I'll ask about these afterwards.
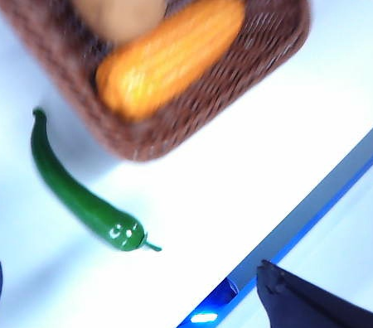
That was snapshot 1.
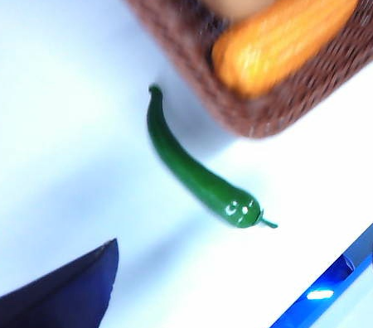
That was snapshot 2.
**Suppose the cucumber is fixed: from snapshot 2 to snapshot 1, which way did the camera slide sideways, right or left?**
Right.

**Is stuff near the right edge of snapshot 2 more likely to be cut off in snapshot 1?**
No.

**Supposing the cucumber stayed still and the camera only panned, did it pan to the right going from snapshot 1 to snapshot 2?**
No.

